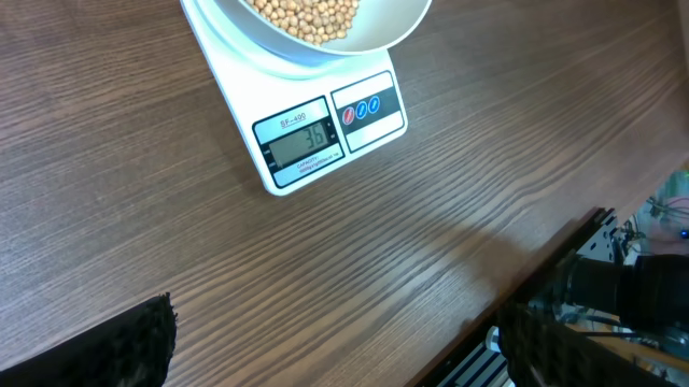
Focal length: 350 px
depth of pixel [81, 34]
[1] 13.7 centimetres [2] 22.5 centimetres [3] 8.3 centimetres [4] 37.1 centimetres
[2] 22.5 centimetres
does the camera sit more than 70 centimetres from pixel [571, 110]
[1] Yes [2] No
[2] No
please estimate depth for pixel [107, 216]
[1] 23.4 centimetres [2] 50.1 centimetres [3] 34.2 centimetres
[1] 23.4 centimetres
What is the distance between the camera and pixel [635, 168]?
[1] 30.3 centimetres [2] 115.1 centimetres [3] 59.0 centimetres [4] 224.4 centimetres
[3] 59.0 centimetres
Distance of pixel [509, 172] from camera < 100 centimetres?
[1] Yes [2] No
[1] Yes
